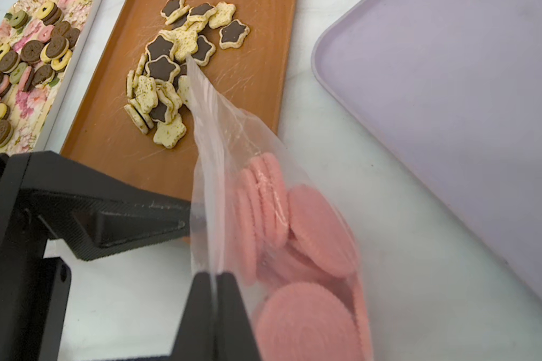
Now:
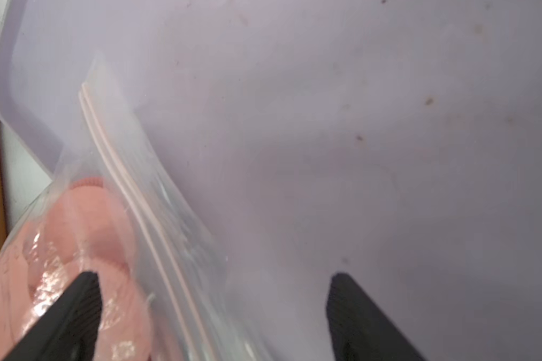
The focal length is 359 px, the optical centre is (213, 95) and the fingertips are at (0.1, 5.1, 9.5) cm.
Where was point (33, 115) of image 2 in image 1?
[349, 93]
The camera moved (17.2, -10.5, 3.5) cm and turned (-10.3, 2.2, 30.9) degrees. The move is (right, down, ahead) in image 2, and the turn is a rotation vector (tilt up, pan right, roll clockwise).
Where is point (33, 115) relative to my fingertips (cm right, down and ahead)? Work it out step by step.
In image 1: (349, 93)
Lens distortion: small
Without the rotation = (349, 93) rotated by (10.3, -2.2, -30.9) degrees = (301, -37)
Parallax in x = 301 - 33 = 268 px
Pixels from centre = 301 - 213 = 88 px
Depth = (focal length * move right - pixels from centre * move ahead) / parallax = (359 * 17.2 - 88 * 3.5) / 268 = (6174.8 - 308) / 268 = 5866.8 / 268 = 21.9 cm
Right of the camera = (x - centre x) * depth / focal length = (33 - 213) * 21.9 / 359 = -11.0 cm
Down from the camera = (y - centre y) * depth / focal length = (115 - 95) * 21.9 / 359 = 1.2 cm
From the fingertips = (right, down, depth) - fingertips = (-11.0, 1.2, 21.9) - (0.1, 5.1, 9.5) = (-11.1, -3.9, 12.4) cm
Is that point where the fingertips would close? no
